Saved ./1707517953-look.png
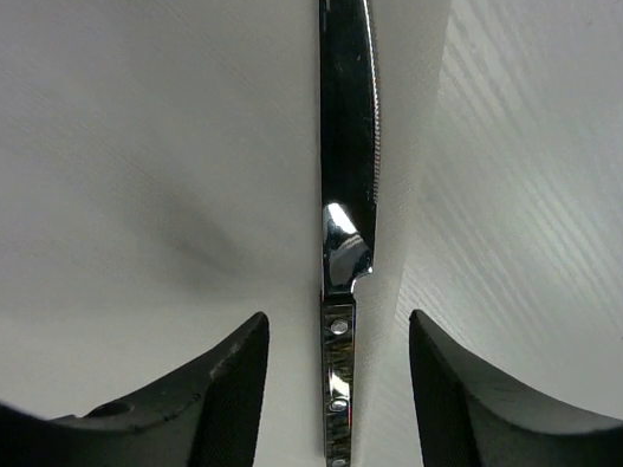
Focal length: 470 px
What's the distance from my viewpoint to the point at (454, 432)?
79 millimetres.
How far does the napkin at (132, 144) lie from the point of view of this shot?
125 millimetres.
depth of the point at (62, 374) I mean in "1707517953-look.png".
172 millimetres.
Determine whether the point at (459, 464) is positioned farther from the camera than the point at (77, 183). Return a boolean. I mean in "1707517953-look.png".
False
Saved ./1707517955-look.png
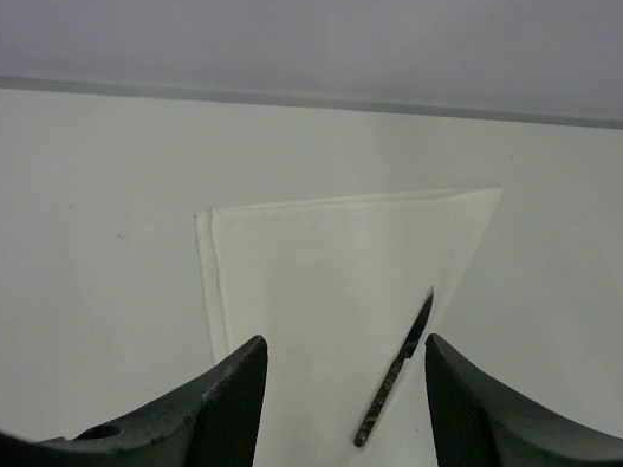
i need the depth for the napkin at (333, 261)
612 millimetres.
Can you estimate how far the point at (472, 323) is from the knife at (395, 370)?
135 millimetres.
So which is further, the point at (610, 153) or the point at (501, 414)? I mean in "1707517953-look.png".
The point at (610, 153).
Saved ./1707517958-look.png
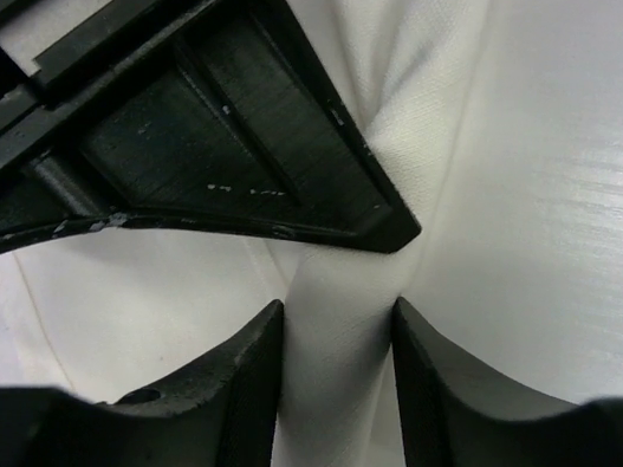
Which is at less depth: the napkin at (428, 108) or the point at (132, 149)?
The point at (132, 149).
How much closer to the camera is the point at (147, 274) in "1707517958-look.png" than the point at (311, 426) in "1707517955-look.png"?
320 millimetres.
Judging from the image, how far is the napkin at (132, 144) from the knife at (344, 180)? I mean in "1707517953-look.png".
58 millimetres.
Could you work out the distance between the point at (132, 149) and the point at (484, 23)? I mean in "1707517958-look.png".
109 millimetres.
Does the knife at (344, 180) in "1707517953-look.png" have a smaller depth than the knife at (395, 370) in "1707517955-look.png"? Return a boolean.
True
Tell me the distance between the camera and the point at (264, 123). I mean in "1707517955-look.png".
682 millimetres.
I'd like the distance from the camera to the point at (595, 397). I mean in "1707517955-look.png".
604 millimetres.
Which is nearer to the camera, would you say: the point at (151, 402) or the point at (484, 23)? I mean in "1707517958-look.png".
The point at (151, 402).
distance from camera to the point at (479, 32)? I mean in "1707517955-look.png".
672 millimetres.
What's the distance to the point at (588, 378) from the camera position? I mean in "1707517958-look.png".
123 millimetres.
